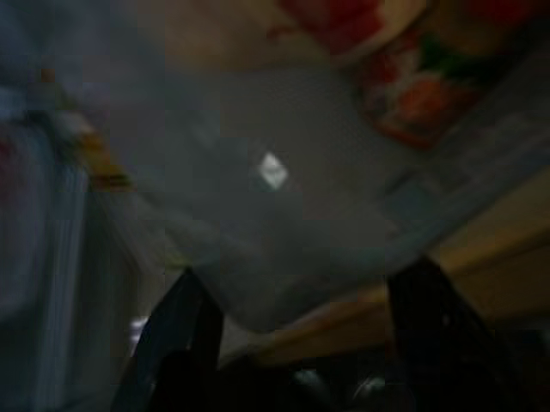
**If I'm looking through this camera, how far away is point (443, 311)?**
3.1 in.

**What's the depth to point (207, 302)?**
3.1 in.

**I'm wondering how far point (207, 302) is from point (443, 311).**
2.1 in.

